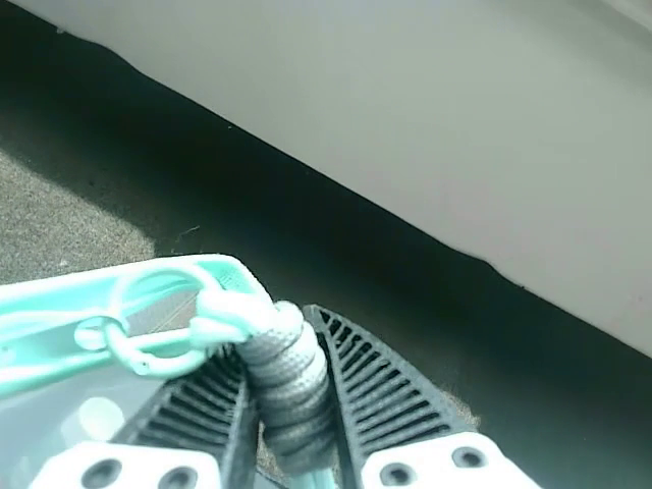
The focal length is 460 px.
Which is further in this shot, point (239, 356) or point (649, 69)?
point (649, 69)

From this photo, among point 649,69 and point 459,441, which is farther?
point 649,69

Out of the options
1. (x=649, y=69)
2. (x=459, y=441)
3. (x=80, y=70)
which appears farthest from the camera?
(x=80, y=70)

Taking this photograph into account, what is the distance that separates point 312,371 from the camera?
104 millimetres

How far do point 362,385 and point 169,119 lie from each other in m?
0.884

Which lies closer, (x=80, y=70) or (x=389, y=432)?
(x=389, y=432)

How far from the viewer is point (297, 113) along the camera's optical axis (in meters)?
0.431

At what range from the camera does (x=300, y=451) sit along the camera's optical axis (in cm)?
10.6

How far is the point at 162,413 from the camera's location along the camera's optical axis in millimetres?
91

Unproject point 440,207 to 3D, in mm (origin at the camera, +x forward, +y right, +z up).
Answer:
(451, 117, 29)

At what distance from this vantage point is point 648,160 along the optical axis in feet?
1.145

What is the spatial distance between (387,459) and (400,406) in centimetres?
1.7

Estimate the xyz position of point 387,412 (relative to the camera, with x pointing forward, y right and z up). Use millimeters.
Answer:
(92, 13, -35)

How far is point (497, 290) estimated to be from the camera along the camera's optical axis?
0.918 metres

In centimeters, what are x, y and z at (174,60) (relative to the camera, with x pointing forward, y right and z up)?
(43.7, -13.7, 16.6)

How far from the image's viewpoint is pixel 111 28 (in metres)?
0.436

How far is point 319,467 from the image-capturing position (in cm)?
10.5

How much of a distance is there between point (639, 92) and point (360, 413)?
1.098ft

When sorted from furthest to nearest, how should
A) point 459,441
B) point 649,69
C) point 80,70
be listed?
point 80,70, point 649,69, point 459,441

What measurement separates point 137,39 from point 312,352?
0.426m

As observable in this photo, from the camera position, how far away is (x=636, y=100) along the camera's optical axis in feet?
1.053

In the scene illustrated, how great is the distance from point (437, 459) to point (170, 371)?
55 mm

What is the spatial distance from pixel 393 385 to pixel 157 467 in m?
0.049
